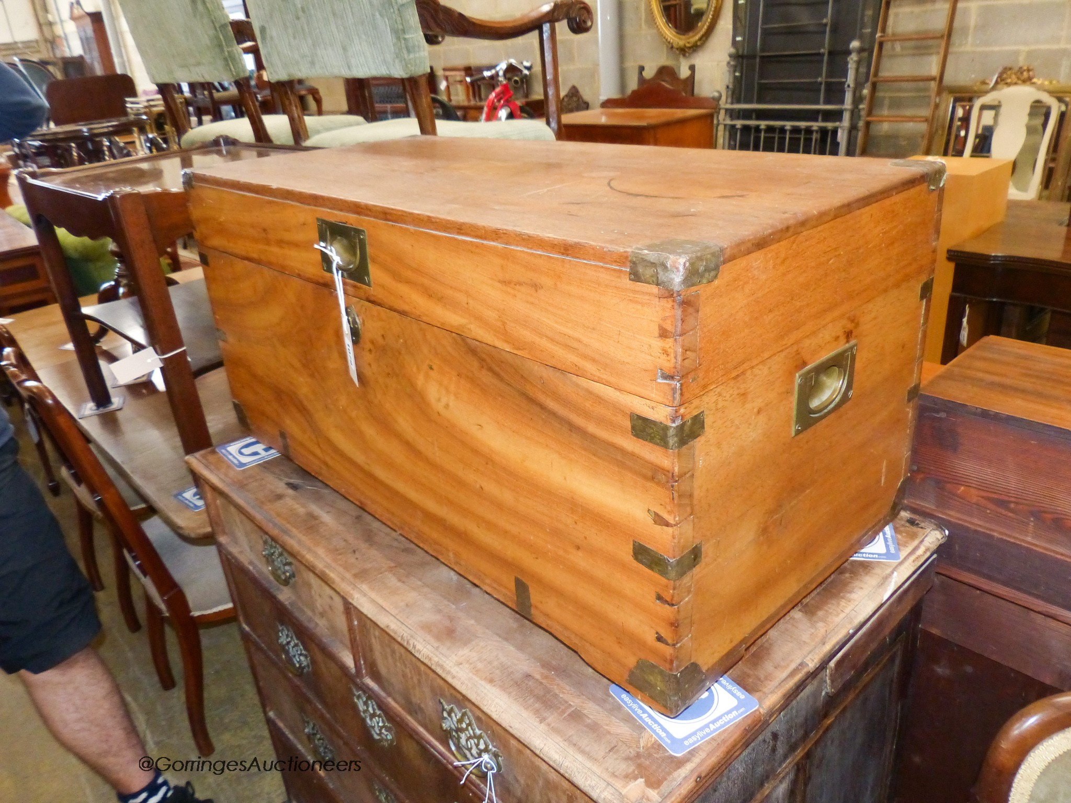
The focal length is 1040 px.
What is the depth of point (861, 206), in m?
1.09
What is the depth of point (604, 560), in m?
1.11
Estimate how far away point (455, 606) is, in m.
1.35
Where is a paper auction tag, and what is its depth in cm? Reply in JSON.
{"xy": [692, 717], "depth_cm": 114.3}
